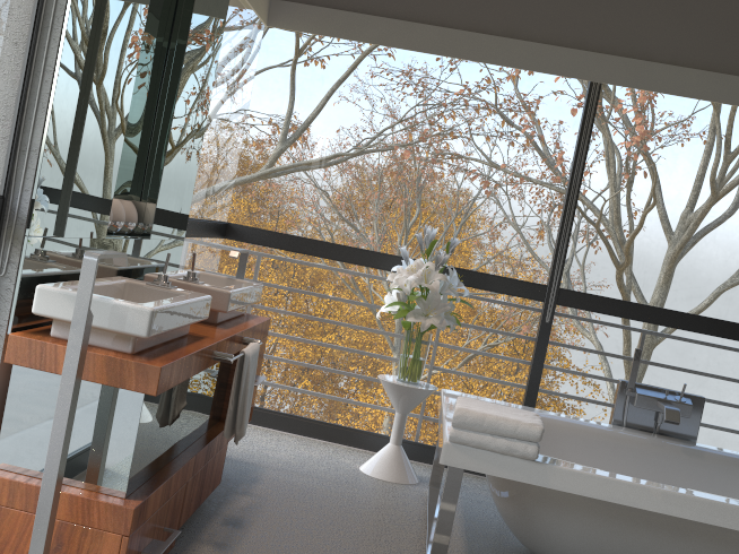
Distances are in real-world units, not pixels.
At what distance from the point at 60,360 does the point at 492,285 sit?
123 inches

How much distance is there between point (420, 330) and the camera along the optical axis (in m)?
4.84

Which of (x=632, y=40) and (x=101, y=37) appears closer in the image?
(x=101, y=37)

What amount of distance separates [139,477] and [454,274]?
245 centimetres

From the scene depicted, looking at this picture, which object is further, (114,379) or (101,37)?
(101,37)

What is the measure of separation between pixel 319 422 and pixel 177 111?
2.21 meters

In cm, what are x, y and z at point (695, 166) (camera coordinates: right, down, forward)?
(222, -76, 703)

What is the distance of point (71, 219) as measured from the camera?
305 cm

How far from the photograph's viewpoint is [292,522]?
3942 mm

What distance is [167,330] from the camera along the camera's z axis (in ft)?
9.68

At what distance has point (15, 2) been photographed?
543cm

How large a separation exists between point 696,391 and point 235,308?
401cm

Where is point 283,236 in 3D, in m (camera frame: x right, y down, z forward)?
(-0.48, -0.22, 5.53)

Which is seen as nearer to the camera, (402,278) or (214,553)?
(214,553)

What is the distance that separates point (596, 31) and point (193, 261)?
2.70 meters

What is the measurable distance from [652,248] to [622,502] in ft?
12.3

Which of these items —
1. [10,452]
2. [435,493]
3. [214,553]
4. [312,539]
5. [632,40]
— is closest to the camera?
[10,452]

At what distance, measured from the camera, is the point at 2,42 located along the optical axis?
211 inches

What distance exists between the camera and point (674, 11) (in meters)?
5.33

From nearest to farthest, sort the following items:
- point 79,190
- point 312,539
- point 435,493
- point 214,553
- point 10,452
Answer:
point 10,452 < point 79,190 < point 214,553 < point 312,539 < point 435,493

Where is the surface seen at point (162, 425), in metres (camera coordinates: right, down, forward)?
(-0.64, 0.46, 3.07)

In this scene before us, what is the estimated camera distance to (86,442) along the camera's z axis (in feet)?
9.19

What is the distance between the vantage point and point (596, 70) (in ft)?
17.6
